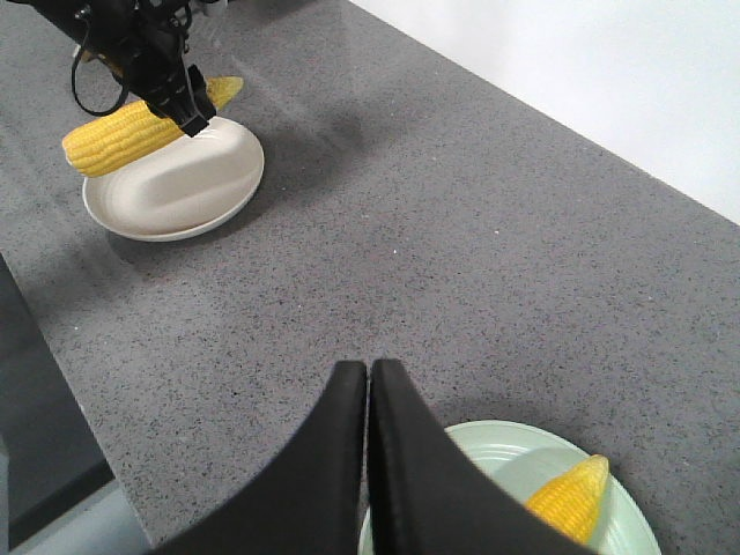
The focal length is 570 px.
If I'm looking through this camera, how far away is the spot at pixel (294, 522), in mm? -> 64 millimeters
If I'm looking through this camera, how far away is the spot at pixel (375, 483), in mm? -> 103 millimeters
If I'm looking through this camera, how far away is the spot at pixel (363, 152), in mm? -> 659 millimeters
